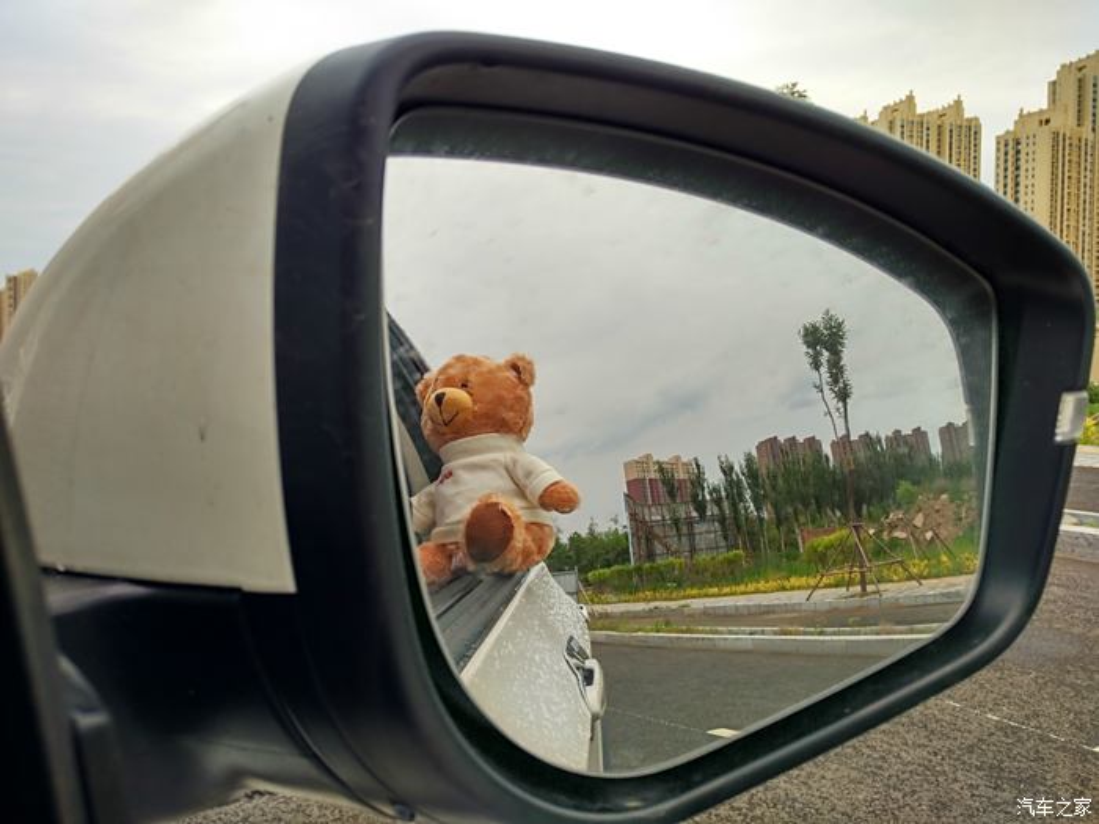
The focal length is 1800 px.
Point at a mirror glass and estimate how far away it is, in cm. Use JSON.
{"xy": [666, 457], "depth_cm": 45.6}
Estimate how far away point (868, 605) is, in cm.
52.7
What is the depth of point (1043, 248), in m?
0.568
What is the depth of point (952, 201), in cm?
54.6
